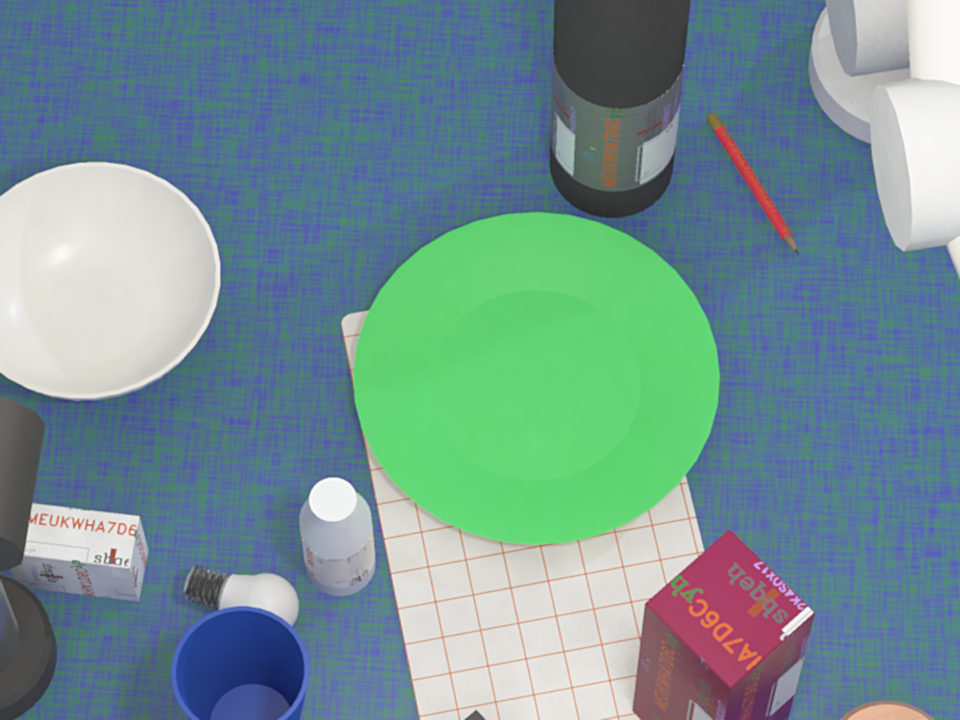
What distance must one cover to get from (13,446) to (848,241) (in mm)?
687

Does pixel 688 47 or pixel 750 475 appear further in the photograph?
pixel 688 47

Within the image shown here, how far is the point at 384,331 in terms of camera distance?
2.20 metres

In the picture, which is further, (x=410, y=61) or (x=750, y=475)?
(x=410, y=61)

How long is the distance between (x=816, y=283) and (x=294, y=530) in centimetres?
40.4

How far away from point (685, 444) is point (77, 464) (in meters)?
0.41

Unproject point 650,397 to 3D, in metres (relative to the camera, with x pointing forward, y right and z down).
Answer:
(2.189, 0.116, 0.026)

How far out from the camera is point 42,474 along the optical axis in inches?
85.63

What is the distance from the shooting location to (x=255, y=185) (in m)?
2.27

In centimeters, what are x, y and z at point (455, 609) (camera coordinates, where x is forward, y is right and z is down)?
(213.0, -1.6, 16.6)

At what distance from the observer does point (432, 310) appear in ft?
7.26

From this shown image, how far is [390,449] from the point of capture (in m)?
2.16

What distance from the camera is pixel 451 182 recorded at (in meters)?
2.27

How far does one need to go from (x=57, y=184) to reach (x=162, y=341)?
0.431 feet

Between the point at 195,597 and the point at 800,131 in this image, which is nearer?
the point at 195,597

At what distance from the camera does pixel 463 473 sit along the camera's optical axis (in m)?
2.16

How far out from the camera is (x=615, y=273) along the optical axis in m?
2.22
